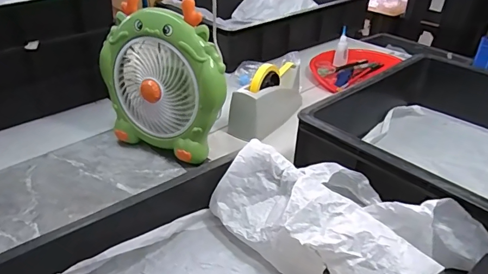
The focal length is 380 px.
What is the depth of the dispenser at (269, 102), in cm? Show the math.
Edges: (229, 134), (299, 66)
Actual span ≈ 21.1 cm
Span in the image = √((299 - 229)² + (134 - 66)²) = 98 px
Depth = focal length × actual span / span in the image = 380 × 21.1 / 98 = 81.8 cm
